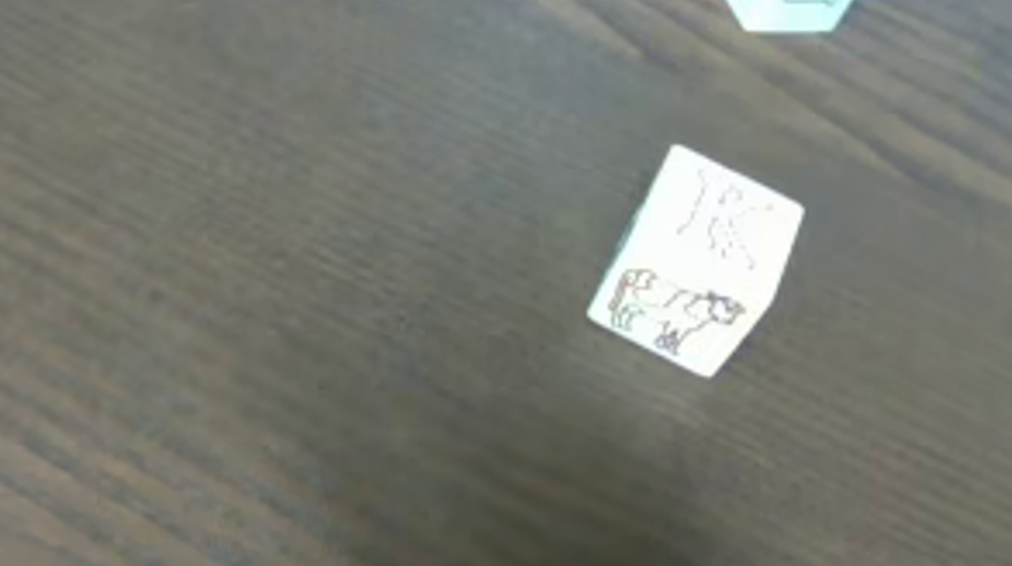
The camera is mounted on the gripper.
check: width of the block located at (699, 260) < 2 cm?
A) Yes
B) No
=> B
